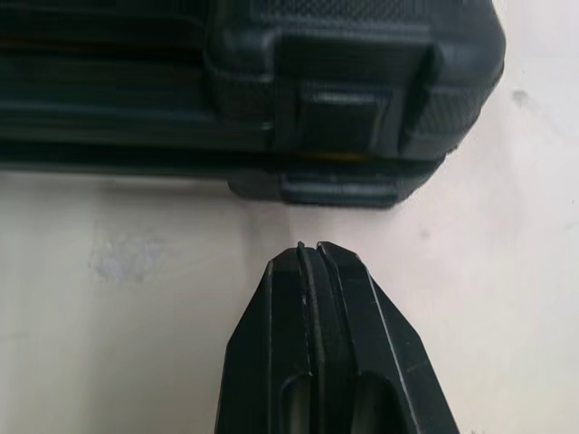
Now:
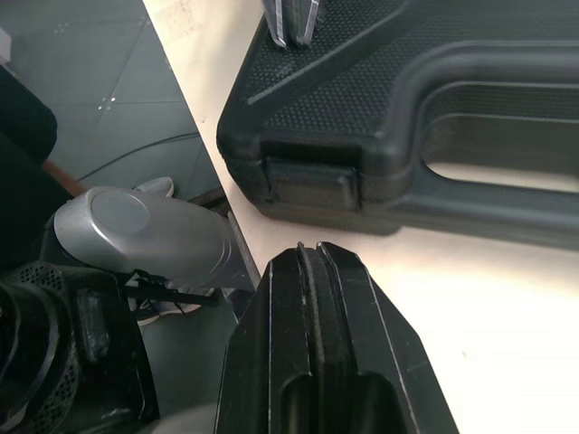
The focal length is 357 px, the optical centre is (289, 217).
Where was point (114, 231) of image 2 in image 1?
out of view
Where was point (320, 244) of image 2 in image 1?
on the gripper
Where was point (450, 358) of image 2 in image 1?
[71, 276]
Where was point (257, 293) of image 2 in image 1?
on the gripper
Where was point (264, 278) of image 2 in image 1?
on the gripper
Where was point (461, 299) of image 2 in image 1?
[92, 213]
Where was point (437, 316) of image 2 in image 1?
[63, 234]
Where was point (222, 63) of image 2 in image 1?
out of view
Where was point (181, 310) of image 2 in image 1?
out of view
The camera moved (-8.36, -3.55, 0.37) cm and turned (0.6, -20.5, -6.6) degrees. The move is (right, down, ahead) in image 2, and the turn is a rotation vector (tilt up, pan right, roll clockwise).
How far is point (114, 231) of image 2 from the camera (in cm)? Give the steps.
In image 1: out of view, so can't triangulate
Depth by eye ≈ 32.6 cm
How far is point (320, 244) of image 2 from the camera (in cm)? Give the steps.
In image 1: it moves with the camera, so can't triangulate
Depth by eye ≈ 8.9 cm
